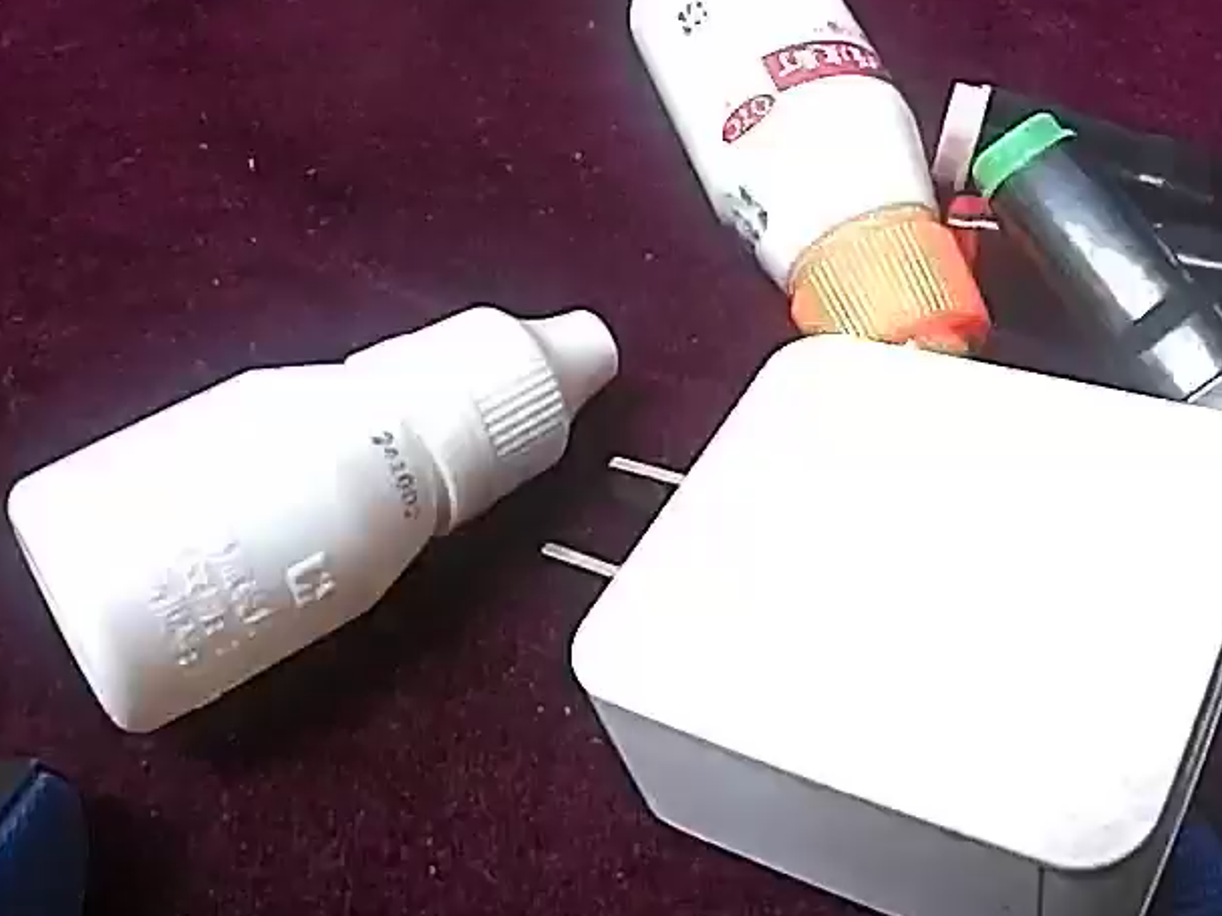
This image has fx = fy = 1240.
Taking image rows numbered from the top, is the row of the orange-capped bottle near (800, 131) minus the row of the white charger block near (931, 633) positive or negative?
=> Negative
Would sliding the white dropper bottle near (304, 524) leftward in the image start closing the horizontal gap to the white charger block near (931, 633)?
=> No
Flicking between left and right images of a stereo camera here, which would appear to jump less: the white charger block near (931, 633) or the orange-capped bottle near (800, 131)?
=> The orange-capped bottle
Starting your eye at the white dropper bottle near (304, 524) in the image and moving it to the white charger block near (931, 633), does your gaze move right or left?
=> Right
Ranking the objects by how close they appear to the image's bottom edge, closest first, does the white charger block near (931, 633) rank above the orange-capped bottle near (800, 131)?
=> Yes
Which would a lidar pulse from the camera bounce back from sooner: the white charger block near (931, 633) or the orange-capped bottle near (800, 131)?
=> The white charger block
